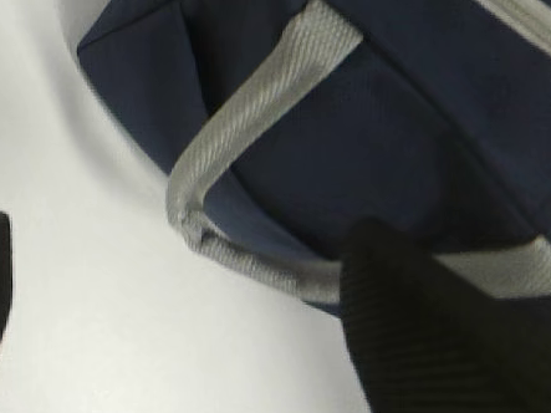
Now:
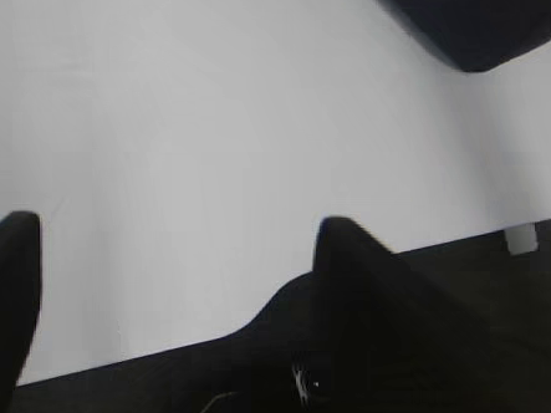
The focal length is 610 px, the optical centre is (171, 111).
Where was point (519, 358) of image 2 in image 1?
on the gripper
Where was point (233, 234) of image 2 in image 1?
out of view
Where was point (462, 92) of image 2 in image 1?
[321, 329]
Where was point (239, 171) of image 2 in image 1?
out of view
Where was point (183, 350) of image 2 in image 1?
out of view
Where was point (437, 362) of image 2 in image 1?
on the gripper
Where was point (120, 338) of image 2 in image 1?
out of view
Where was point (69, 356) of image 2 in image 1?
out of view
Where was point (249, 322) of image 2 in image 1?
out of view
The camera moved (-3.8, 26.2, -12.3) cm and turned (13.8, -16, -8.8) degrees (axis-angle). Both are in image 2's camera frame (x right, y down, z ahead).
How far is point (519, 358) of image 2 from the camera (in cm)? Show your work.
Match in image 1: it moves with the camera, so can't triangulate
Depth by eye ≈ 7.3 cm
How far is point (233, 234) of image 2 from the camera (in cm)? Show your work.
Match in image 1: out of view, so can't triangulate
Depth by eye ≈ 39.2 cm
